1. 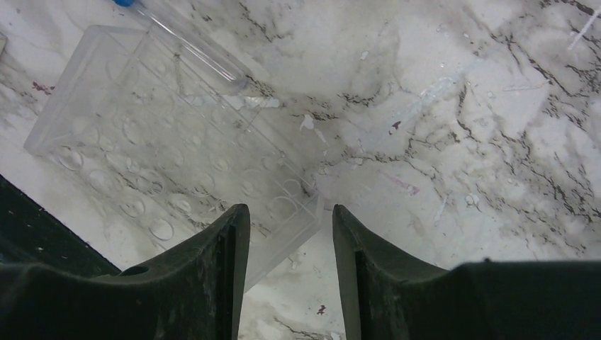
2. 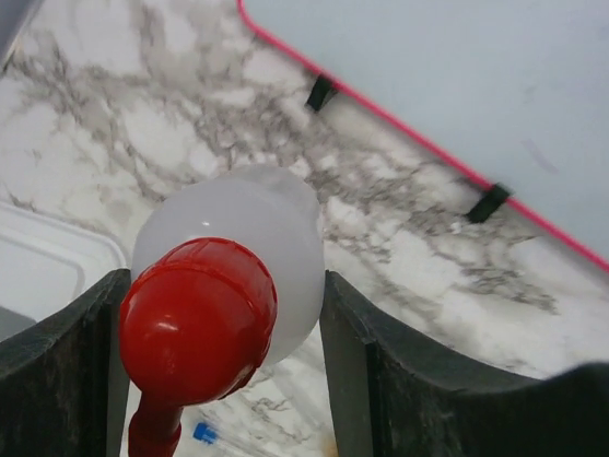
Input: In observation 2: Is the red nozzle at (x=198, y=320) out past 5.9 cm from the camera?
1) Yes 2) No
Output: 1
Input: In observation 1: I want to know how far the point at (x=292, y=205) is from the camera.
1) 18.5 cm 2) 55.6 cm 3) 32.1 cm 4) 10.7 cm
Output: 1
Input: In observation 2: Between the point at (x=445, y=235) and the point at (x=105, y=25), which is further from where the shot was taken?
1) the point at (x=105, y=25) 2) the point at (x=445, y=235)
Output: 1
